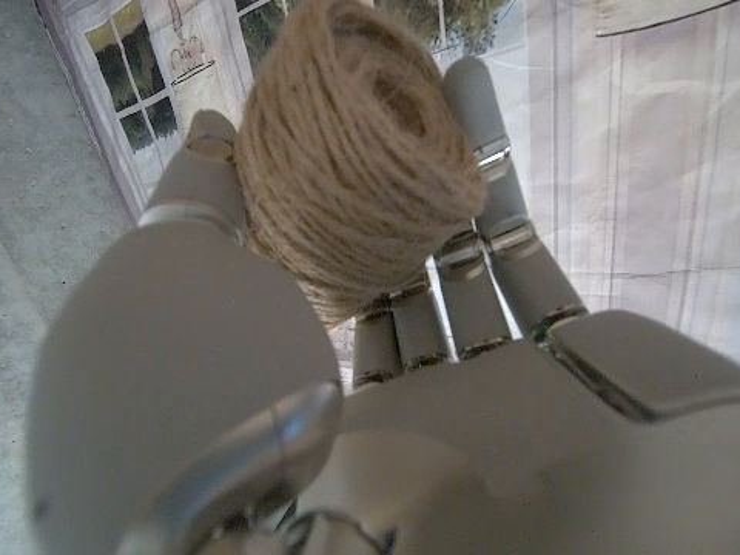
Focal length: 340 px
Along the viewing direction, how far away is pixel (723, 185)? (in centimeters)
30.2 centimeters
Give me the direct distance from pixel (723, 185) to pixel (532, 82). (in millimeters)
181 millimeters
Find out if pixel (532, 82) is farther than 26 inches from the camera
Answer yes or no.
No
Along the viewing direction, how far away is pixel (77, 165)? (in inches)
29.0 inches
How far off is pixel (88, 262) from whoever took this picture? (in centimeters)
75.3 centimeters
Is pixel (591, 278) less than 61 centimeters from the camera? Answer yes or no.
Yes
